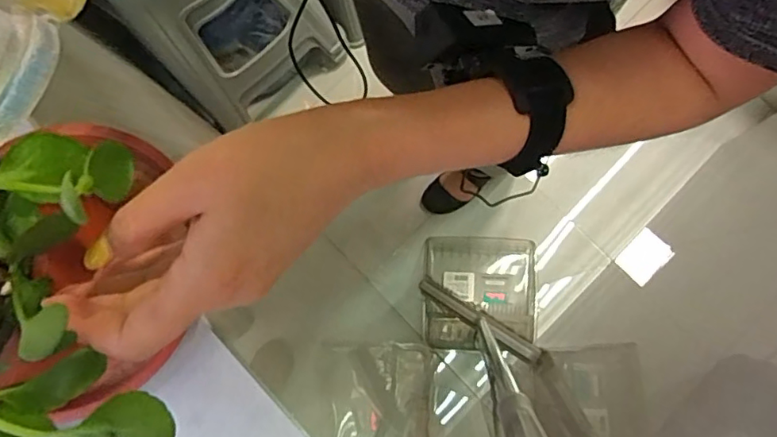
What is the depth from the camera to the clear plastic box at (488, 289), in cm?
126.2
